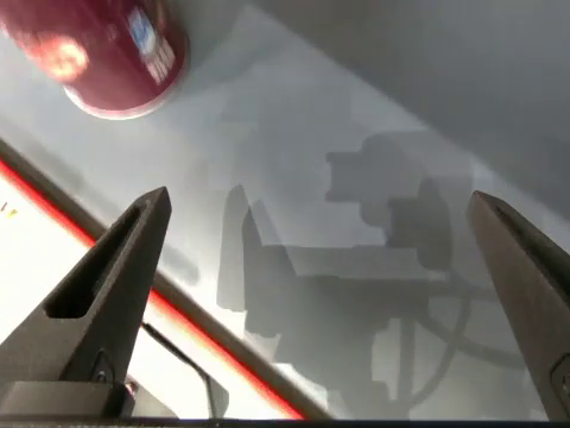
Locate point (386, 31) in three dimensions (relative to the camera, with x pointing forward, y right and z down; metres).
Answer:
(0.225, 0.060, -0.107)

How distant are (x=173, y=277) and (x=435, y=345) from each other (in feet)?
0.438

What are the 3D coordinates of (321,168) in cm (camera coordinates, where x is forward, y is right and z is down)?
(20.7, 2.0, -2.4)

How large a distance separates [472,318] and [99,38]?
207 millimetres

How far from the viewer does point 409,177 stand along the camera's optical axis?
0.205m

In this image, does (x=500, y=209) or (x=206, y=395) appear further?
(x=206, y=395)

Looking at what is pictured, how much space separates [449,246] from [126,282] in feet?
0.528

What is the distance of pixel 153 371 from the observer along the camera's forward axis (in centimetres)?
19.1

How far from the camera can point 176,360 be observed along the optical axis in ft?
0.628

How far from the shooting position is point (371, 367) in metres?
0.184

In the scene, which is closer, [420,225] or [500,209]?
[500,209]

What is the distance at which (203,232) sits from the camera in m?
0.201

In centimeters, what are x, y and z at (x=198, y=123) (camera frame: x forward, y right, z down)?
(21.5, -4.7, -5.0)

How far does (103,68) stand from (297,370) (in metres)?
0.162

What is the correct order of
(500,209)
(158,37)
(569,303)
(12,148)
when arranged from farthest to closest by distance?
(12,148), (158,37), (500,209), (569,303)

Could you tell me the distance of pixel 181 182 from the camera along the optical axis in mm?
207

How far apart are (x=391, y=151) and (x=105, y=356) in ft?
0.565

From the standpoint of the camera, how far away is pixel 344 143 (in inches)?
8.27

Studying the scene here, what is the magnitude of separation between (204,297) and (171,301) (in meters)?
0.017

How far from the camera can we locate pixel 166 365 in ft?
0.628

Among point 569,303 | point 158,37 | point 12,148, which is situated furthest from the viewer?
point 12,148

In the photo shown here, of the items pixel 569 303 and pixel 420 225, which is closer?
pixel 569 303

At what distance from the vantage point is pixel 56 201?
20.7 centimetres
